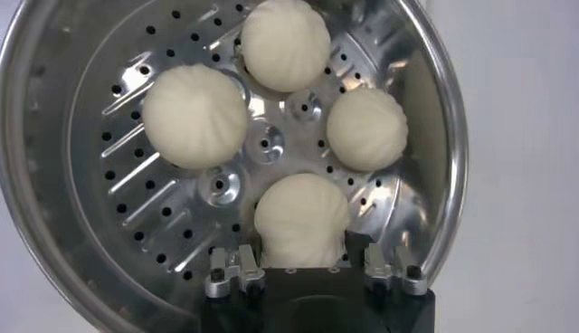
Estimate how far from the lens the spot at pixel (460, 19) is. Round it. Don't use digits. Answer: nineteen inches
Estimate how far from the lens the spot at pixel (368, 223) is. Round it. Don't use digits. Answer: eleven inches
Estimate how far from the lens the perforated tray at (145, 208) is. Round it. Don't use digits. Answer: nine inches
